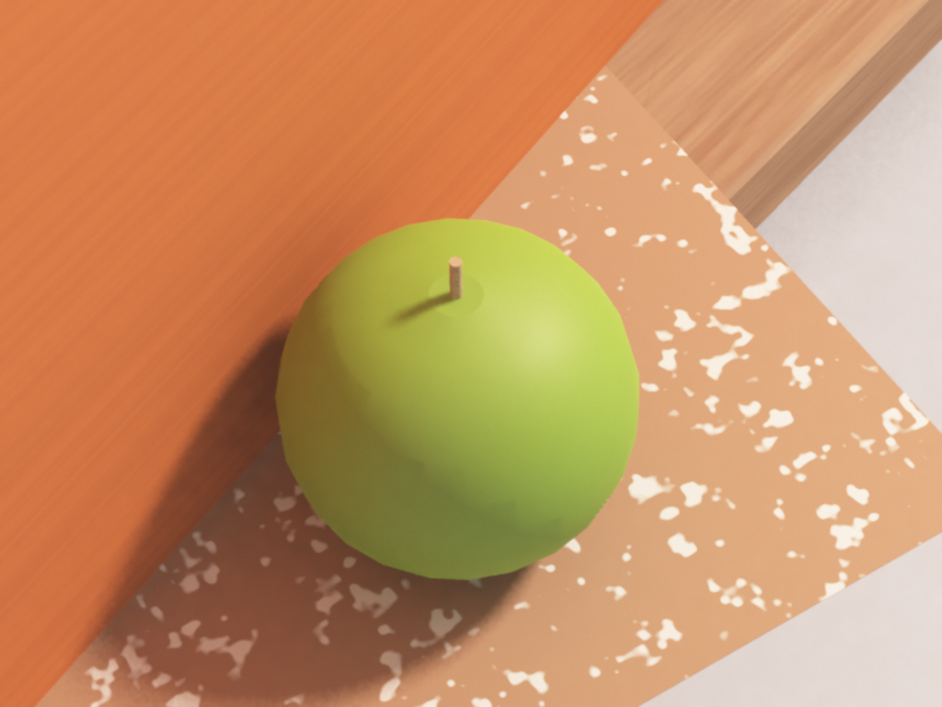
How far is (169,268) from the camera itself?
0.39 meters

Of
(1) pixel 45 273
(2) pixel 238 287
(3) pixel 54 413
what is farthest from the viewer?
(2) pixel 238 287

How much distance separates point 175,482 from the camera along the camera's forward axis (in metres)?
0.43

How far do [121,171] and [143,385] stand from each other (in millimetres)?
57

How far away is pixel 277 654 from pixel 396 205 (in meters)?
0.10

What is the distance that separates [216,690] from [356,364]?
80 millimetres

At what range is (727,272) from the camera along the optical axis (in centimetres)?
49.2

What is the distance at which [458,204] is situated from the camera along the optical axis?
1.617ft

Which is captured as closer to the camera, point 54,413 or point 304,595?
point 54,413

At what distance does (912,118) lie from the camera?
66.52 inches

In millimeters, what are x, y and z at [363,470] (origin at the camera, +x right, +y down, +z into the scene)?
(-21, 23, 398)

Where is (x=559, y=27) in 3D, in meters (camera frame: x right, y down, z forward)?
(0.021, -0.079, 0.496)

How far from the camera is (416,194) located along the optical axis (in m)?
0.47

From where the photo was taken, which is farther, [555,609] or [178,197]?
[555,609]

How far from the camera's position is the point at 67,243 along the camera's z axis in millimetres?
353

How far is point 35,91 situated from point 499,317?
0.11 metres

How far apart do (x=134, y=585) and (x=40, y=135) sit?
5.33 inches

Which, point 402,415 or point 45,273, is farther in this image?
point 402,415

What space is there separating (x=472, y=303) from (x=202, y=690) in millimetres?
101

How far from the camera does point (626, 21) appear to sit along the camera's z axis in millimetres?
532

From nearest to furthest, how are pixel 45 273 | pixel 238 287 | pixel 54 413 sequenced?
pixel 45 273
pixel 54 413
pixel 238 287

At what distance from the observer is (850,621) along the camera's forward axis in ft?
4.62

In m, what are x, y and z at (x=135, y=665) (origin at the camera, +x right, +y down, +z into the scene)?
(-0.070, 0.065, 0.429)
